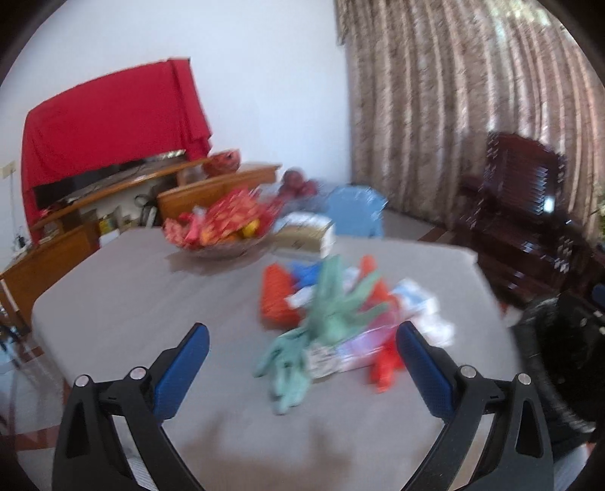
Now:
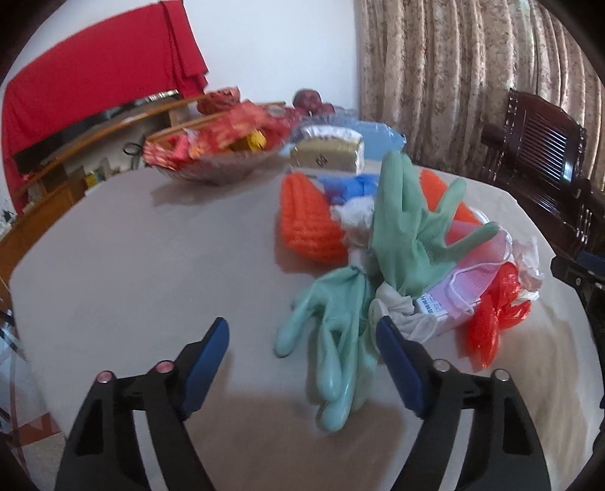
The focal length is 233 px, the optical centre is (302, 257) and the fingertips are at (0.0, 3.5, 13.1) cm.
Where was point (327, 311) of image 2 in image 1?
[282, 353]
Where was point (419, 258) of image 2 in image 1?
[335, 324]
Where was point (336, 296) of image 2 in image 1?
[289, 345]
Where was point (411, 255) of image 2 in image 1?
[329, 323]
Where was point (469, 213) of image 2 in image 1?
[384, 289]
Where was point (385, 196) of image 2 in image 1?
[319, 289]
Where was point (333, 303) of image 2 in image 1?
[287, 349]
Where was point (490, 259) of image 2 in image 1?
[390, 322]
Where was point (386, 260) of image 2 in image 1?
[316, 326]
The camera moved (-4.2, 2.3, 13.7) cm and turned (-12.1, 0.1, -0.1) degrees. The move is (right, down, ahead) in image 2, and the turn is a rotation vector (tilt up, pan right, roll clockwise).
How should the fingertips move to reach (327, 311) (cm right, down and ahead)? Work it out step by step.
In image 1: (282, 353)
Lens distortion: too large to triangulate
Estimated depth ≈ 15.7 cm
Right of the camera = (x − centre x) × depth ÷ focal length = (327 − 302) × 15.7 ÷ 233 = 1.7 cm
Down from the camera = (y − centre y) × depth ÷ focal length = (311 − 257) × 15.7 ÷ 233 = 3.6 cm
From the fingertips = (right, down, depth) − fingertips = (1.7, 3.6, 15.7) − (0.0, 3.5, 13.1) = (1.7, 0.1, 2.6) cm
If I closed now, would that point be between the fingertips? no
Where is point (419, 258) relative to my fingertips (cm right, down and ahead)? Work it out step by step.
In image 1: (335, 324)
Lens distortion: too large to triangulate
Estimated depth ≈ 14.7 cm
Right of the camera ≈ 8.1 cm
Down from the camera ≈ 0.1 cm
From the fingertips = (right, down, depth) − fingertips = (8.1, 0.1, 14.7) − (0.0, 3.5, 13.1) = (8.1, -3.4, 1.6) cm
If I closed now, would that point be between the fingertips? no
